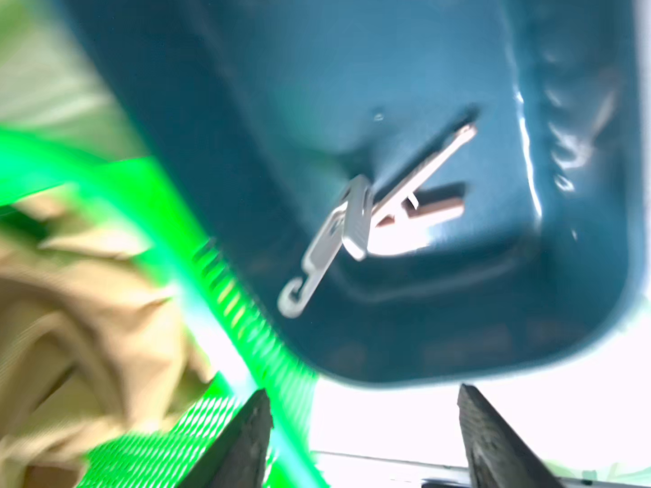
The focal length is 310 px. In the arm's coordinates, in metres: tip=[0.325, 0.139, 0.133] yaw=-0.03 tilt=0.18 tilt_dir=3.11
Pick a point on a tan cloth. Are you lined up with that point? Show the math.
Tan cloth: at (60, 357)
Going straight down, the gripper lands at: (390, 234)
Offset right in the image ≈ -0.230 m
Offset up in the image ≈ -0.090 m
Image right, in the arm's axes = (cos(yaw), sin(yaw)) = (cos(-0.03), sin(-0.03)) = (1.000, -0.030)
Image up, in the arm's axes = (-sin(yaw), cos(yaw)) = (0.030, 1.000)
Move = offset right * image right + offset up * image up = -0.230 * (1.000, -0.030) + (-0.090) * (0.030, 1.000) = (-0.233, -0.083) m
New position = tip + move = (0.325, 0.139) + (-0.233, -0.083) = (0.092, 0.056) m
Length of the move = sqrt((-0.233)^2 + (-0.083)^2) = 0.247 m
Lined up (within 0.02 m)? 0.247 >= 0.02, so no
